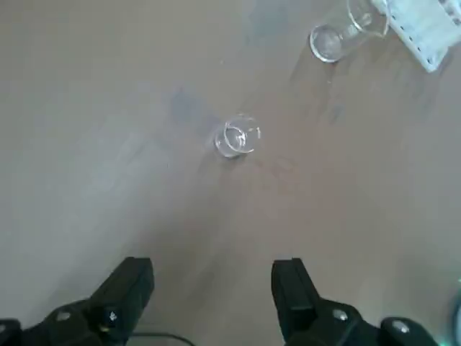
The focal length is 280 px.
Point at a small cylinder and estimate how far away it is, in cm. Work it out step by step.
Position in the image: (238, 135)
Opposite edges: (229, 120), (246, 154)
Apparent span = √((246 - 229)² + (154 - 120)²) = 38 px
Real span ≈ 5.5 cm
Distance from the camera = focal length · real span / apparent span = 280 · 5.5 / 38 = 40.5 cm
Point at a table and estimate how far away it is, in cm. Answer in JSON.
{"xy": [109, 145], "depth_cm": 35.6}
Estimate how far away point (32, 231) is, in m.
0.32
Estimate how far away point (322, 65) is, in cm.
47.7
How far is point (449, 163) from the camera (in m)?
0.56
